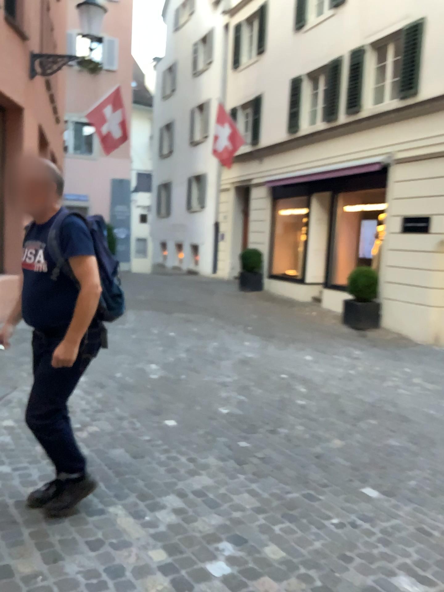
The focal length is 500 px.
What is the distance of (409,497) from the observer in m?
3.13

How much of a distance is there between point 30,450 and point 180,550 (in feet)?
4.23

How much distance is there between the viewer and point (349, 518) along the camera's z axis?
8.98ft

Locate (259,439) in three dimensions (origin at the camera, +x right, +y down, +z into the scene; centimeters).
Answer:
(28, 112, 375)

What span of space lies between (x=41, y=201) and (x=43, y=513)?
1429mm

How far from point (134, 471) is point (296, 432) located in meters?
1.57

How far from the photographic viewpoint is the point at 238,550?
7.42 ft

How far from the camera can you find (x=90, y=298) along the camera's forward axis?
84.6 inches

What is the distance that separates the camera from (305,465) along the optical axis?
3.39 metres

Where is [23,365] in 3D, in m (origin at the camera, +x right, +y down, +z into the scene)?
(-1.89, 0.73, 4.78)

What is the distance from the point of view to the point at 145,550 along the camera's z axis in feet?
7.12

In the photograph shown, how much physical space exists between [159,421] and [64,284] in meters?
1.98

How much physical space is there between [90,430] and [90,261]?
1.76m

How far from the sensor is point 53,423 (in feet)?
7.31

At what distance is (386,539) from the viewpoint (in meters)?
2.57

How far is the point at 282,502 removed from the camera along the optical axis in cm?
280

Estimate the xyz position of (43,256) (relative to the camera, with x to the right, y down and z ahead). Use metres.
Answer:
(-0.77, -0.14, 2.18)
